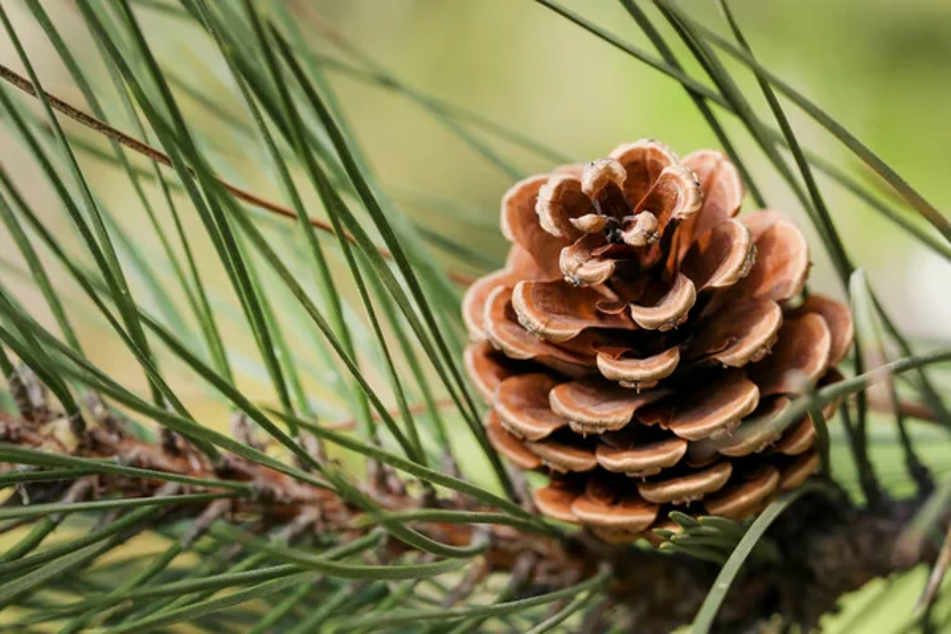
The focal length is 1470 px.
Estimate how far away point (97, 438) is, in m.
0.22
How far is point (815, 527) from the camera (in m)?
0.24
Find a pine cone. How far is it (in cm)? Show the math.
Pixel: (650, 341)
Opposite edges: (596, 160), (701, 512)
Size in the image = sqrt((701 - 596)**2 + (512 - 160)**2) = 367 px
True size ~ 5.4 cm
Distance = focal length * true size / size in the image = 1470 * 5.4 / 367 = 21.6 cm
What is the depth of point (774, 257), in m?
0.22
